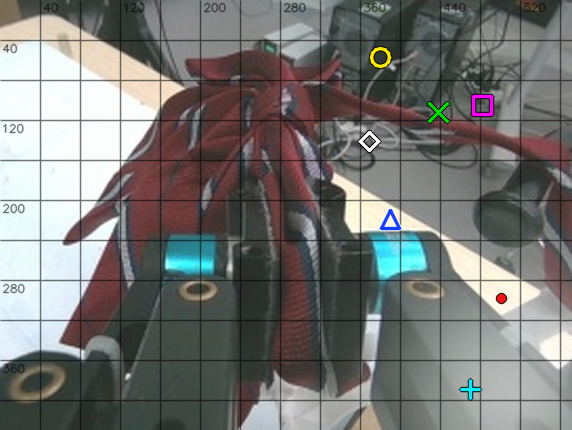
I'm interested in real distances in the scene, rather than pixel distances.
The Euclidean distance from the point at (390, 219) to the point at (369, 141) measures 4 ft.
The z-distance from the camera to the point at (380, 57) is 5 ft.
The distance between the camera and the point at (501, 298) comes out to 1 ft.
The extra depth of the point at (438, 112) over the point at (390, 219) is 4 ft.
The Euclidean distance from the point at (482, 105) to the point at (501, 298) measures 5 ft.
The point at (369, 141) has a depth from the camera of 5 ft.
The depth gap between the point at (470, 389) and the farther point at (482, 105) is 6 ft.
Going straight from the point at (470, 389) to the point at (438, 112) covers 6 ft.
